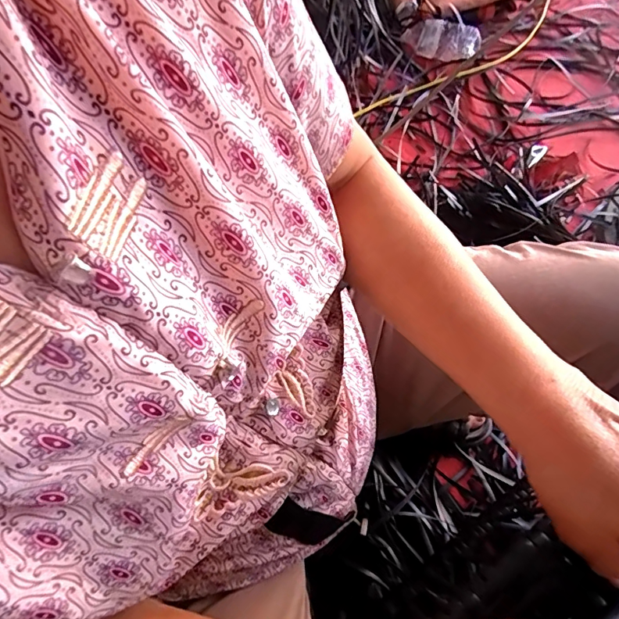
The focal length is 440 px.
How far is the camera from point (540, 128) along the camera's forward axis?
110.5cm

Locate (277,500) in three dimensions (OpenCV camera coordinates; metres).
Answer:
(-0.020, 0.119, 0.270)

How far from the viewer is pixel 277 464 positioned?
0.257 metres

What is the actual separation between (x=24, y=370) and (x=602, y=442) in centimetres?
24.5

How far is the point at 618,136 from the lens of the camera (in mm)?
1092

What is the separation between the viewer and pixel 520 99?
1.141 meters

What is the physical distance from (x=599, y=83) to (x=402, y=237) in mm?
1275

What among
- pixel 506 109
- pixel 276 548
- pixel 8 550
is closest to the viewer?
pixel 8 550

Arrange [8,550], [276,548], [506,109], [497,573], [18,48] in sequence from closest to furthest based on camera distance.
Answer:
[18,48], [8,550], [497,573], [276,548], [506,109]

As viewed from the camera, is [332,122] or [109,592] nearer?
[109,592]

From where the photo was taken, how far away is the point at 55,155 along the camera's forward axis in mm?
142

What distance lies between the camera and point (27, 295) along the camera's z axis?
149 mm

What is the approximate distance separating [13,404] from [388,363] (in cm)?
33.0

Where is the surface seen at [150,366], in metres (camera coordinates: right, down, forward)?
(-0.061, 0.022, 0.173)

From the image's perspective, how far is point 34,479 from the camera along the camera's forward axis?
6.38 inches

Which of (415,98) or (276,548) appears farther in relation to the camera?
(415,98)

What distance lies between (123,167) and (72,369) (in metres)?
0.074

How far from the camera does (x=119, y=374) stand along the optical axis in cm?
16.6

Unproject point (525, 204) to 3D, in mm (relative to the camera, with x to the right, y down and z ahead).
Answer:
(462, -223, 934)

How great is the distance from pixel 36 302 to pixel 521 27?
1.571 m

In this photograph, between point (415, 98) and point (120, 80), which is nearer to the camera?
point (120, 80)

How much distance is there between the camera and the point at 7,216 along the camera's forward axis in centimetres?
15.5

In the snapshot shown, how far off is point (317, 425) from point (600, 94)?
4.390ft
